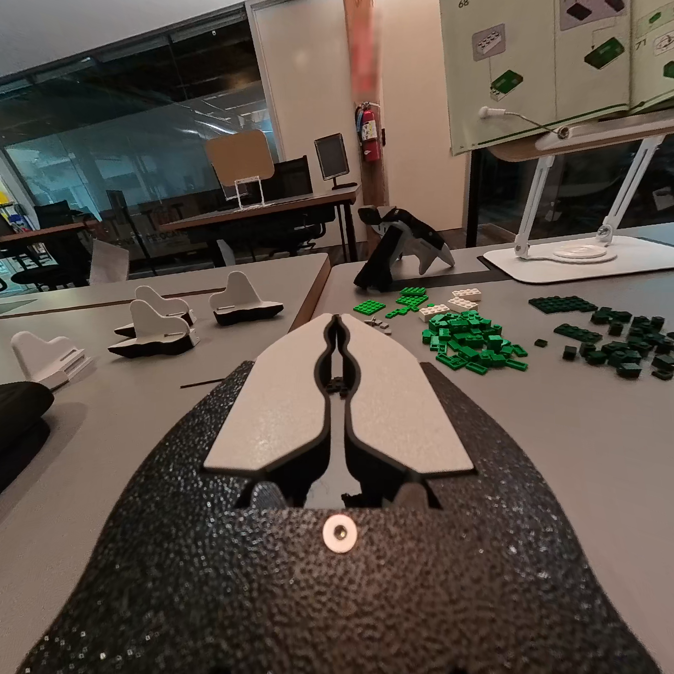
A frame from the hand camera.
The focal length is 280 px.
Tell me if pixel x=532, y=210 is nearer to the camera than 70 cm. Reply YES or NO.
YES
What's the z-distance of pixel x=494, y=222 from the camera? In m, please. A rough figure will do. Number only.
3.56
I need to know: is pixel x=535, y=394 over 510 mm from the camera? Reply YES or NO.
NO
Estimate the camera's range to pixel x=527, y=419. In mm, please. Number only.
197
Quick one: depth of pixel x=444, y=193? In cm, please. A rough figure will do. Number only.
346
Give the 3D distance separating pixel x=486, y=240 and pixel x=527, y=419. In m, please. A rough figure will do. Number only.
3.34
